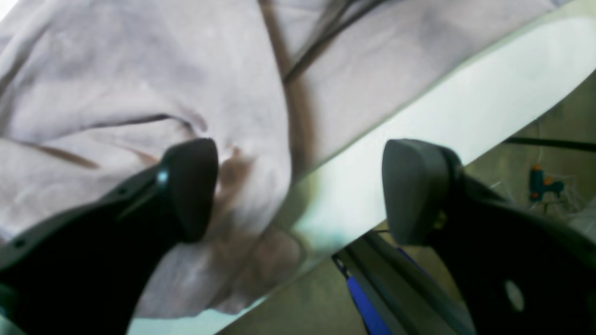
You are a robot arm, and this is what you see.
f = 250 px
the point at (281, 56) observed depth (mm):
137
table (x, y):
(465, 112)
t-shirt in frame:
true
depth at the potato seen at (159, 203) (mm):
not in frame
